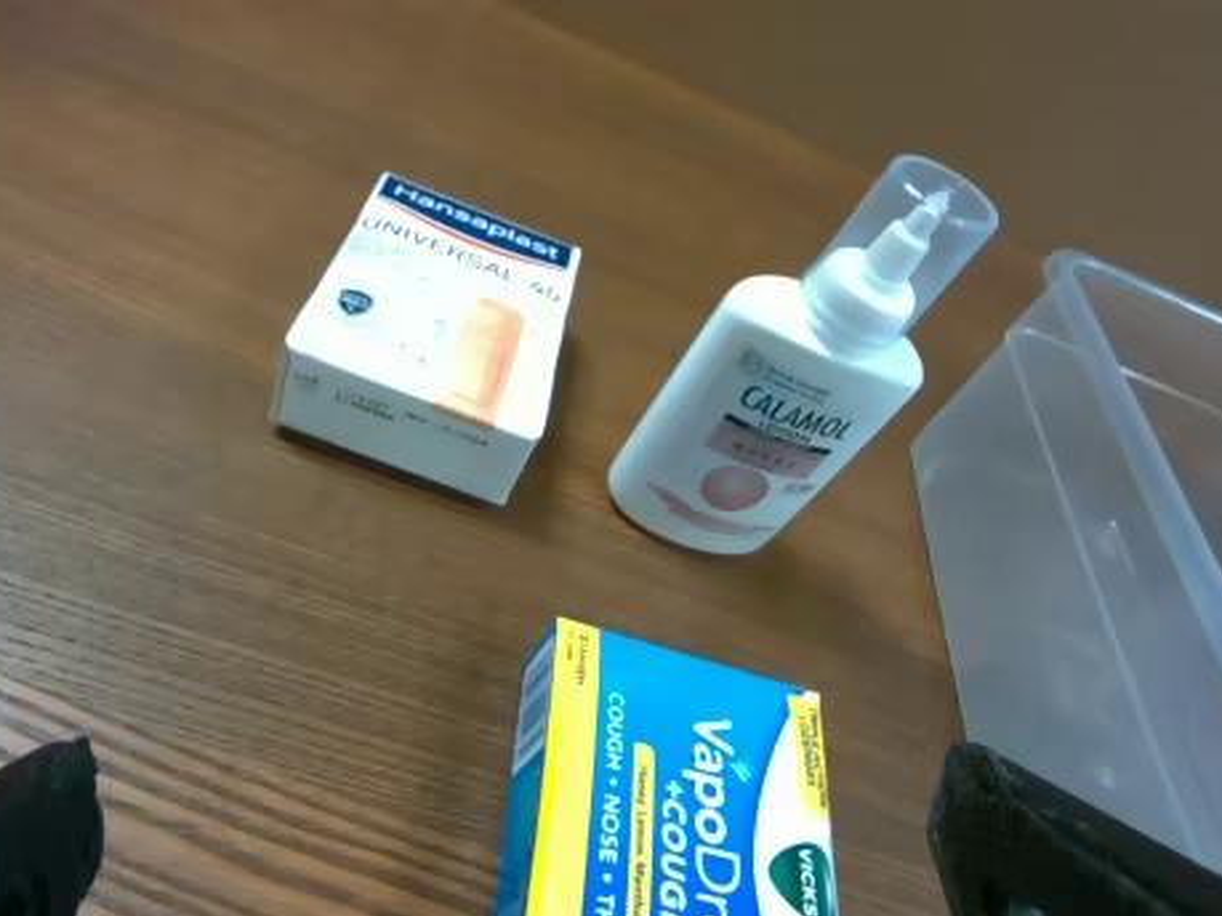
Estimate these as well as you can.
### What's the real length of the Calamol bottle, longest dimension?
approximately 140 mm

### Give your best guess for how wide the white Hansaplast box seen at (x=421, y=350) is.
approximately 78 mm

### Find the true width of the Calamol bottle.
approximately 59 mm

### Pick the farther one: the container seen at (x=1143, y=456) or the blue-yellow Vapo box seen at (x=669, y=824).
the container

